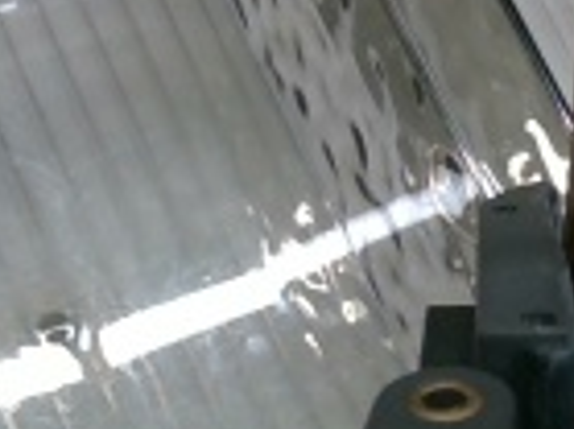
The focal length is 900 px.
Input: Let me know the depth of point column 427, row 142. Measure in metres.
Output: Approx. 0.192 m.
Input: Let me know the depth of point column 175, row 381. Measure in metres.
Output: Approx. 0.226 m.
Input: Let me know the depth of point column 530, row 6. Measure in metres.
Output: Approx. 0.293 m.
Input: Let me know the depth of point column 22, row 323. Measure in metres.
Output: Approx. 0.225 m.
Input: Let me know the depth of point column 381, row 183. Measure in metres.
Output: Approx. 0.218 m.
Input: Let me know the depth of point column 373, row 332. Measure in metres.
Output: Approx. 0.240 m.
